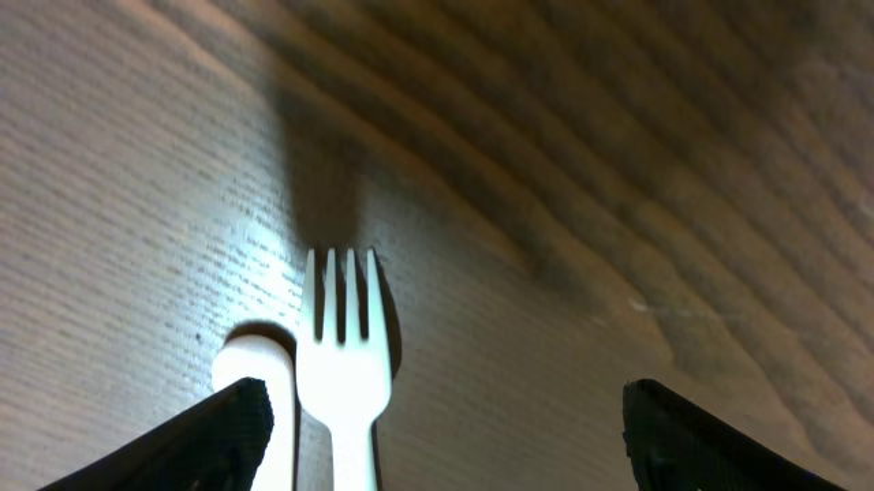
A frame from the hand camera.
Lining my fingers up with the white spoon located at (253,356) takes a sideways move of 5.4 centimetres left.
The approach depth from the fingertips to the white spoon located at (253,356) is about 3.1 centimetres.
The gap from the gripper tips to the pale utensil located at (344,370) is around 4.8 centimetres.
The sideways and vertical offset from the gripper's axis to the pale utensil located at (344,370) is 2.8 centimetres left and 2.1 centimetres down.
